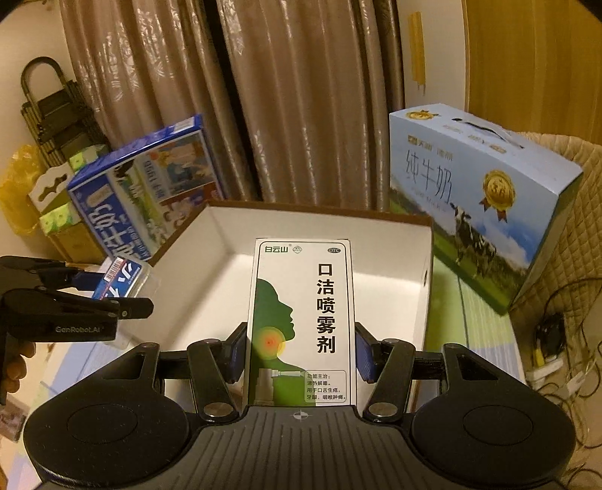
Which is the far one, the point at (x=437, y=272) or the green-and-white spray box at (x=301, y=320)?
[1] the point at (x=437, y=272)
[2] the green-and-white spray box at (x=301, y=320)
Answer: 1
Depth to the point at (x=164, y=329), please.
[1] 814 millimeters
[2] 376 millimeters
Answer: 2
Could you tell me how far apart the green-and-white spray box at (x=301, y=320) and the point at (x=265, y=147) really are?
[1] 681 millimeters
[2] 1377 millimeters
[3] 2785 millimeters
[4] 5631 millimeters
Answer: 2
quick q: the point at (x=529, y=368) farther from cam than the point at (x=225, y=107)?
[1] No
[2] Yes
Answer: 1
